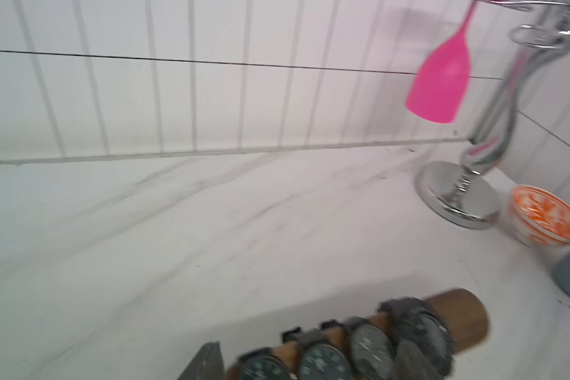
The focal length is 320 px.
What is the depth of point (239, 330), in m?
0.316
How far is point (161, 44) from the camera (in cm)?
42.4
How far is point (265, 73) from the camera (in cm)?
50.1
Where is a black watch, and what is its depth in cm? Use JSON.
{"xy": [325, 375], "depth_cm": 22.1}
